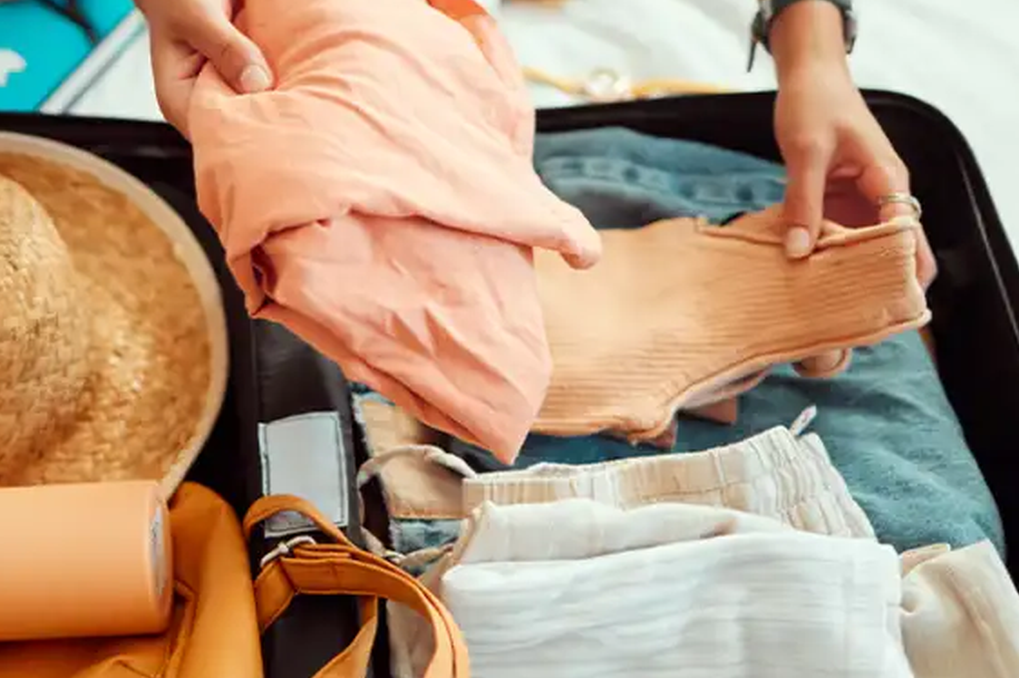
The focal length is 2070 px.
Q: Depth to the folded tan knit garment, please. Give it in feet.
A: The camera is 4.0 feet from the folded tan knit garment.
